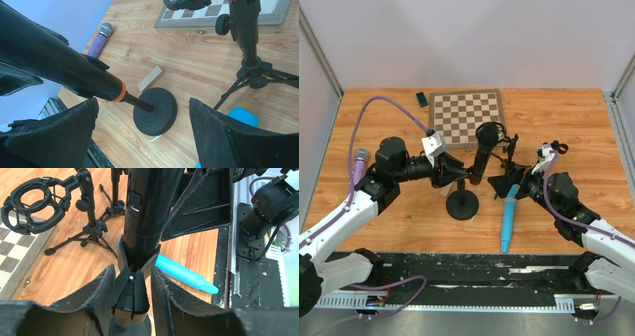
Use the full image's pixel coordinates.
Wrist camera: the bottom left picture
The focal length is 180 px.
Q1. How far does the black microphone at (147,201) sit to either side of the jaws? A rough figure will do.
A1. About 0.01 m right, I think.

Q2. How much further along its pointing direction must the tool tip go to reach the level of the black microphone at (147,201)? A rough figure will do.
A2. 0.02 m in the pointing direction.

